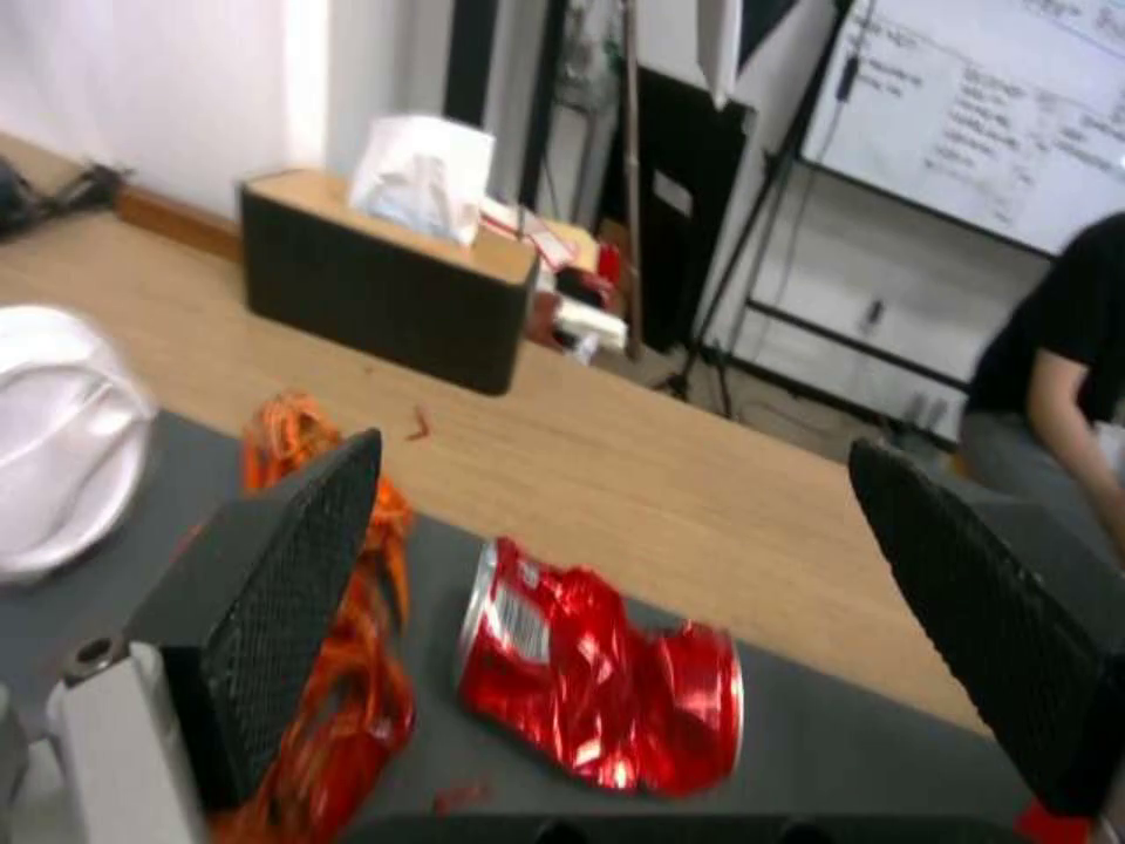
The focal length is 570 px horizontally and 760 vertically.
**The crushed red can length, in millimetres?**
126 millimeters

**depth of the crushed red can
(in millimetres)**
248 millimeters

